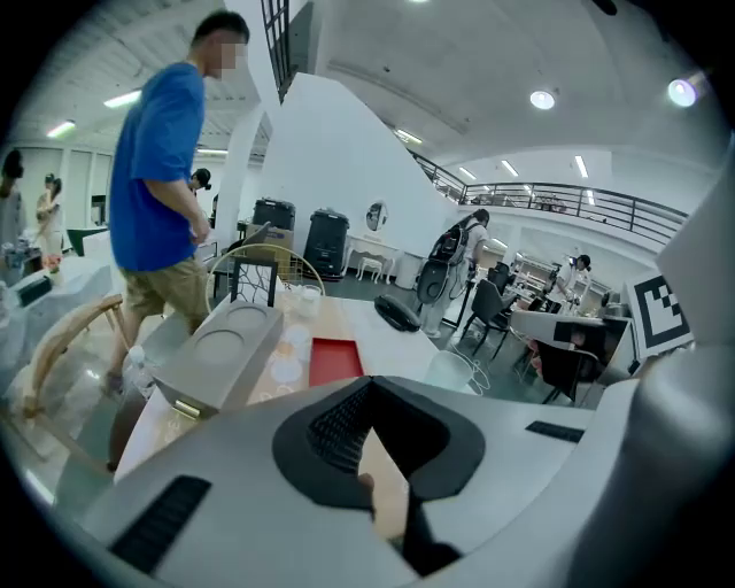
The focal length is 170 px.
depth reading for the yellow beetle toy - yellow beetle toy not visible
can see the red tray - yes
the point at (404, 388) or the point at (430, 157) in front - the point at (404, 388)
